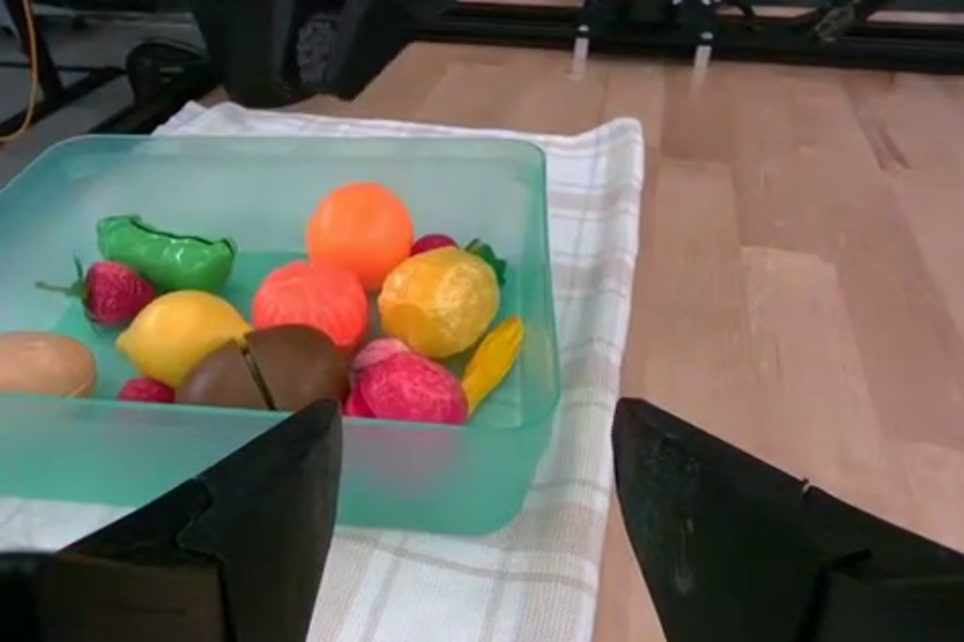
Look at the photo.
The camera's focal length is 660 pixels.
In the wrist camera view, aligning the jaws with the tupperware takes a move of twelve centimetres to the left and six centimetres down.
The produce near (21,361) is positioned to the gripper's left.
The left/right displacement of the lemon near (190,321) relative to the tool tip is eleven centimetres to the left.
